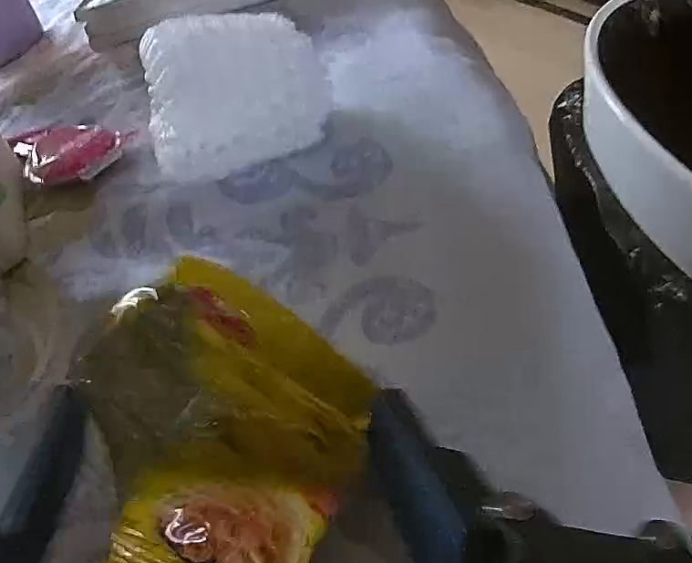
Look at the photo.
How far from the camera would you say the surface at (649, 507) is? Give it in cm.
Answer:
10.2 cm
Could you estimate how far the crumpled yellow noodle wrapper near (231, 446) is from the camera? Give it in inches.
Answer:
4.0 in
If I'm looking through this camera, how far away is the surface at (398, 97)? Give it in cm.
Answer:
20.1 cm
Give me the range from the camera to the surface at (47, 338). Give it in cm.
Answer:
15.5 cm
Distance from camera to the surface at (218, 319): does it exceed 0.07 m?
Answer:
yes
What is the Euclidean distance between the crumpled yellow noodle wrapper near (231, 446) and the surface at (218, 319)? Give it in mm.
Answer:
25 mm
